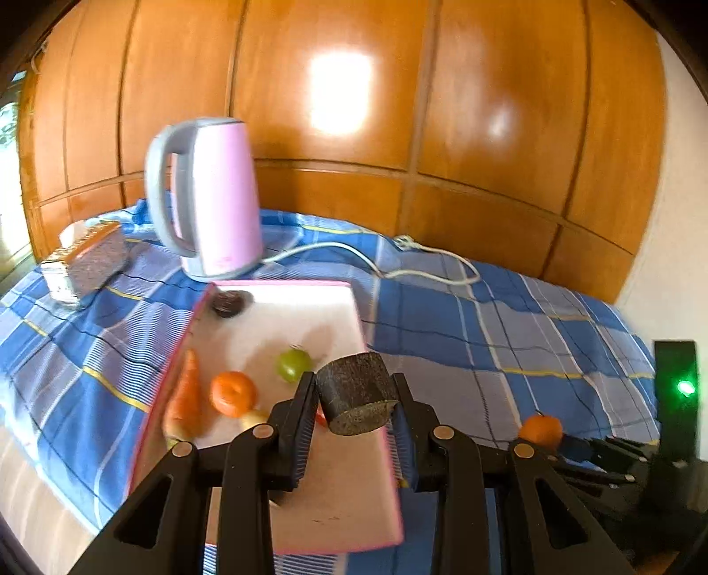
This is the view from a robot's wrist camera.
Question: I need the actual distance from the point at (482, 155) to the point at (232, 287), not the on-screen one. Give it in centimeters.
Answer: ~51.8 centimeters

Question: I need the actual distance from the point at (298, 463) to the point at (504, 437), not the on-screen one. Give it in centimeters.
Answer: ~24.2 centimeters

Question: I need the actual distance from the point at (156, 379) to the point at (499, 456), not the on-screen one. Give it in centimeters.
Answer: ~28.9 centimeters

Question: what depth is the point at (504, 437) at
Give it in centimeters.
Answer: ~22.0 centimeters

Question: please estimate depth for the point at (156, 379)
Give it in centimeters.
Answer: ~21.8 centimeters

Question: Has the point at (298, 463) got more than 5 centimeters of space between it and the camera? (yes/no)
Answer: yes

